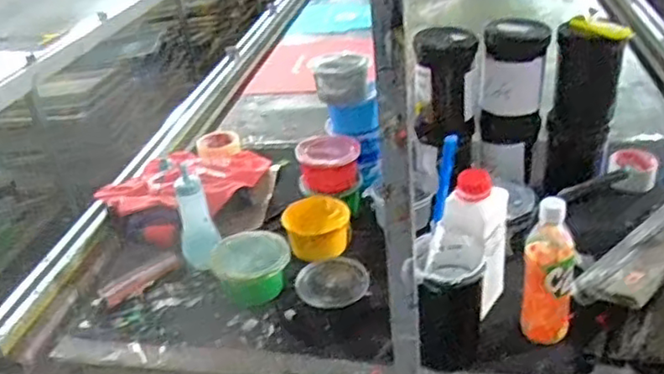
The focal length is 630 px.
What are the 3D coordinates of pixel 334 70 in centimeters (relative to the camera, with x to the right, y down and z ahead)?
(0.5, -19.4, 105.0)

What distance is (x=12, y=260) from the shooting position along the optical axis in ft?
6.776

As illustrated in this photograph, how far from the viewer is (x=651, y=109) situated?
1410mm

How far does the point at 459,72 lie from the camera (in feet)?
3.296

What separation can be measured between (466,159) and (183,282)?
1.732 feet

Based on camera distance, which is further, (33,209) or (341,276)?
(33,209)

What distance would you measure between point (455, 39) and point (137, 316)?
0.661 m

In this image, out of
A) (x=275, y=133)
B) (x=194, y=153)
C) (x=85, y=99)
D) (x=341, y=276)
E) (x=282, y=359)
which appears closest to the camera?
(x=282, y=359)

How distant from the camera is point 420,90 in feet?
3.402

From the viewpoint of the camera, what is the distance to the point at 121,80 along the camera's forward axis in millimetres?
2487

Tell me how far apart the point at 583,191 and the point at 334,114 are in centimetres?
43.9

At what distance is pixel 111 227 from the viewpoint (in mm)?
1135

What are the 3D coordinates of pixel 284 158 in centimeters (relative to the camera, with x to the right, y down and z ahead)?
(-10.1, -6.0, 133.7)

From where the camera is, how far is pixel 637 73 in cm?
148.0

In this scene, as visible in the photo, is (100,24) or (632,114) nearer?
(632,114)

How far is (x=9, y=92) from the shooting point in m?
1.664

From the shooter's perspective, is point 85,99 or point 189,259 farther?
point 85,99

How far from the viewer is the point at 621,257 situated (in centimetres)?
89.4

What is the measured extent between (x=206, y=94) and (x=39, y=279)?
740mm

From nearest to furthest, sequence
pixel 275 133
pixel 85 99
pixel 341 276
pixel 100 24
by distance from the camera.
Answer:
pixel 341 276 < pixel 275 133 < pixel 100 24 < pixel 85 99

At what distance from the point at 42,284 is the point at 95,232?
14.6cm

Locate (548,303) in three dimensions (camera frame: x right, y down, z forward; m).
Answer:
(0.277, 0.150, 0.803)

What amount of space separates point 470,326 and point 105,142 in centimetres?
186.3
